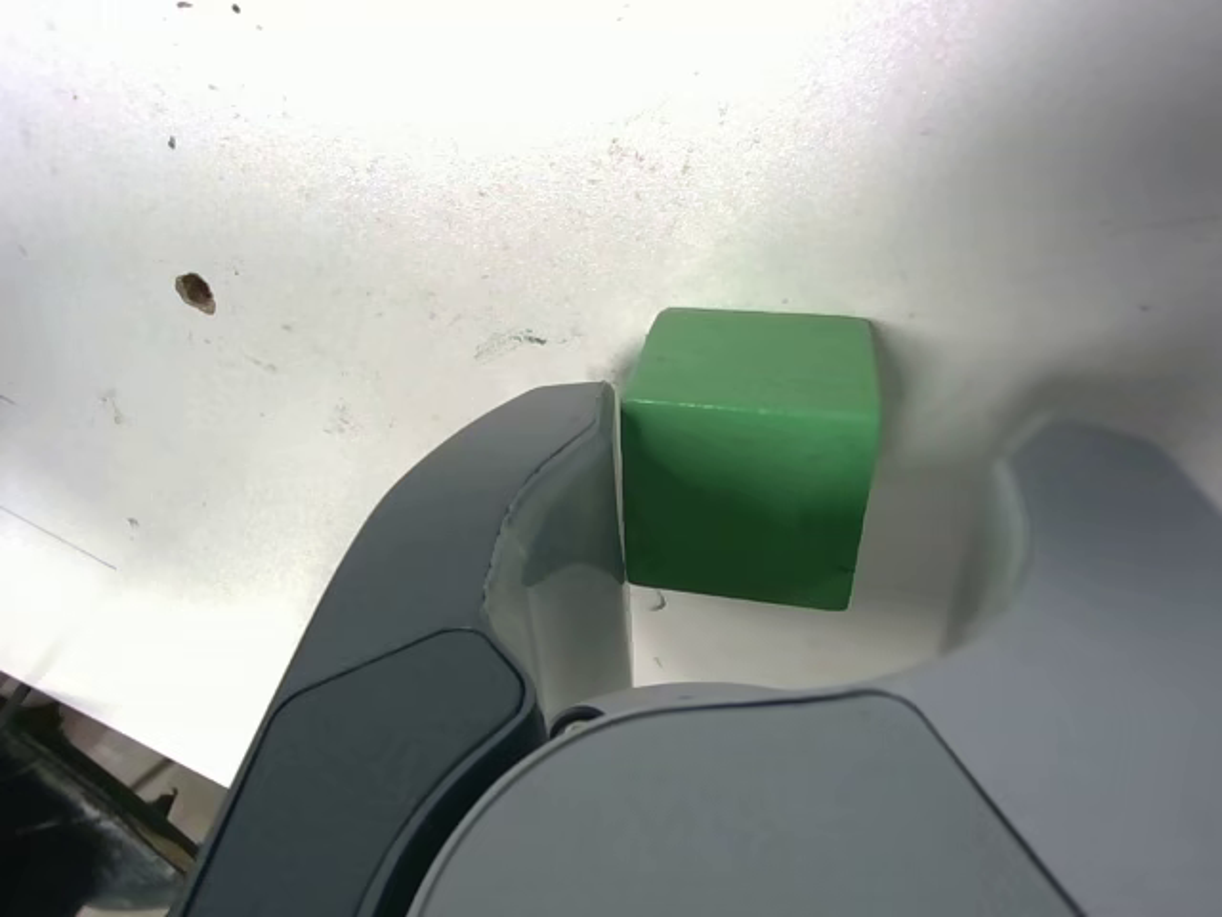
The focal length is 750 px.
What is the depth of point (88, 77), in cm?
15.3
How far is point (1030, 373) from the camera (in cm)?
14.0
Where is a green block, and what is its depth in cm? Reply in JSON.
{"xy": [749, 430], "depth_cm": 11.3}
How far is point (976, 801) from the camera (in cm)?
5.2
